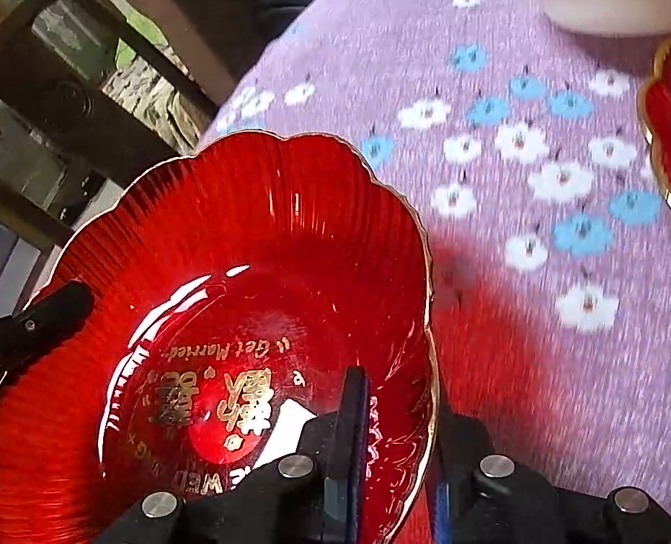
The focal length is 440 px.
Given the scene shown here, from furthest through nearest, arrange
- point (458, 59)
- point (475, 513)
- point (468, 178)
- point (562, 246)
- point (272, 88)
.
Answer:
point (272, 88) > point (458, 59) > point (468, 178) > point (562, 246) > point (475, 513)

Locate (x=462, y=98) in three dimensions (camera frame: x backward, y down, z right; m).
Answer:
(-0.209, -0.090, 0.064)

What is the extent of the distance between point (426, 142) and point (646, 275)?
0.395 feet

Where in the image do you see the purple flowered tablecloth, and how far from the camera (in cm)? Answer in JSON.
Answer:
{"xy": [537, 214], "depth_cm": 16.0}

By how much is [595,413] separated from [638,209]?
79 mm

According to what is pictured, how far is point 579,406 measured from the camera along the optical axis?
121 mm

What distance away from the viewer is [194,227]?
0.198 m

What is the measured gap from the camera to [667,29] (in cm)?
13.0

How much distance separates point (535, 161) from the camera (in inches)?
6.74

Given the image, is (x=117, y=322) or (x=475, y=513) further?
(x=117, y=322)

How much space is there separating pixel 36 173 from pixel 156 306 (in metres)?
3.075

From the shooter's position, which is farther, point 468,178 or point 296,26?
point 296,26

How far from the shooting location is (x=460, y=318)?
0.157m

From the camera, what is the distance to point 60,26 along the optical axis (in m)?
2.225

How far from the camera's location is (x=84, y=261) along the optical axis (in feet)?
0.646

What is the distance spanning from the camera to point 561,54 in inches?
7.47

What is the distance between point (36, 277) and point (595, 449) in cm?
318.8

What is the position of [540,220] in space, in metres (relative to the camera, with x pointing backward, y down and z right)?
(-0.158, -0.020, 0.079)
